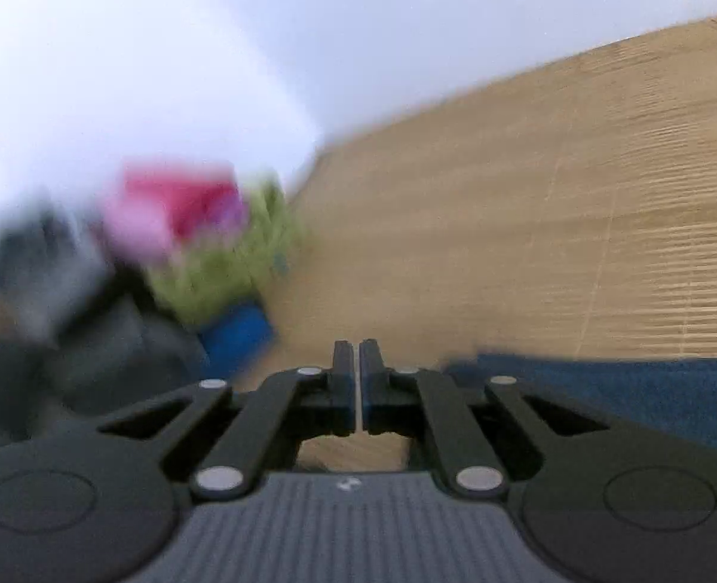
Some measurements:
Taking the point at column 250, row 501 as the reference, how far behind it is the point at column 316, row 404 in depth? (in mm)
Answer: approx. 40 mm
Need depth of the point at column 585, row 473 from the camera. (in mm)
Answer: approx. 59 mm
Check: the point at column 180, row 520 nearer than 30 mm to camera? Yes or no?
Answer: no
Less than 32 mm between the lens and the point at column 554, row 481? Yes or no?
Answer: no
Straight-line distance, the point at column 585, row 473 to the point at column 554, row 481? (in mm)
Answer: approx. 6 mm
